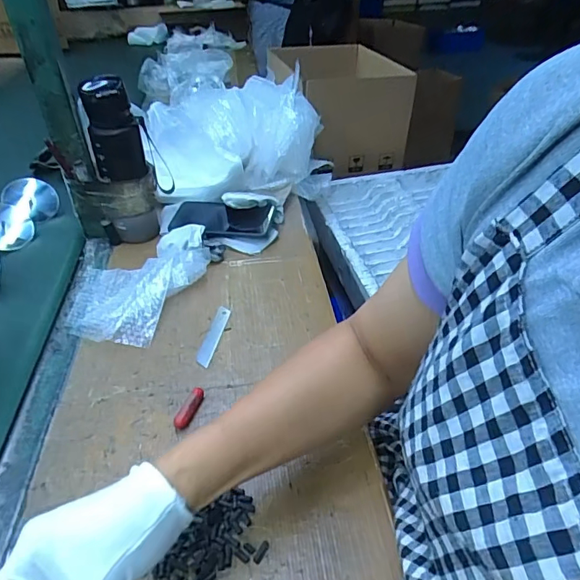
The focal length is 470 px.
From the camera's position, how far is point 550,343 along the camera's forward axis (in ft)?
0.644

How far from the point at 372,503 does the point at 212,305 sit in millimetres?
321

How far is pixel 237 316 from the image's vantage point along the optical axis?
0.604 metres

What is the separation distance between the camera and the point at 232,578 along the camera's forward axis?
36.0 cm

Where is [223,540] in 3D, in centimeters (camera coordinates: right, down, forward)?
(-5.4, 20.2, 38.1)

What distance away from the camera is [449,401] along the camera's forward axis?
23.3cm

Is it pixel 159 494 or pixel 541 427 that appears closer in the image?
pixel 541 427

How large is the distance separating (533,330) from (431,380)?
6.5cm

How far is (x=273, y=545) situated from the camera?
38.0 centimetres

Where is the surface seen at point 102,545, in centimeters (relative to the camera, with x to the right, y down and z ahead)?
(-11.0, 15.0, 27.5)

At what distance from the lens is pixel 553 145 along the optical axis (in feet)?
0.687

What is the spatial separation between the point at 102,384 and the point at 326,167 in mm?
598

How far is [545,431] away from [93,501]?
26.3 cm

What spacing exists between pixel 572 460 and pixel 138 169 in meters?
0.660

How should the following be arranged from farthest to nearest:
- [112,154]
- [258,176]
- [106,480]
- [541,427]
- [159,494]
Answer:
[258,176], [112,154], [106,480], [159,494], [541,427]

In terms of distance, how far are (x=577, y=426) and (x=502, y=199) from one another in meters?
0.109

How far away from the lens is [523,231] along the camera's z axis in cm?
21.4

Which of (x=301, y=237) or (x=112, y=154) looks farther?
(x=301, y=237)

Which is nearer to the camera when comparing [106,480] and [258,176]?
[106,480]

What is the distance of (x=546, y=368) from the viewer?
0.196 metres

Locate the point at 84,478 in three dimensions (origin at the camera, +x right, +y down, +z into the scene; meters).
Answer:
(-0.188, 0.172, 0.430)

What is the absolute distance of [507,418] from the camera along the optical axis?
8.10 inches

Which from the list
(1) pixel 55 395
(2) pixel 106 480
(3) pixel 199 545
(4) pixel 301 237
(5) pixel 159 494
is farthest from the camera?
(4) pixel 301 237
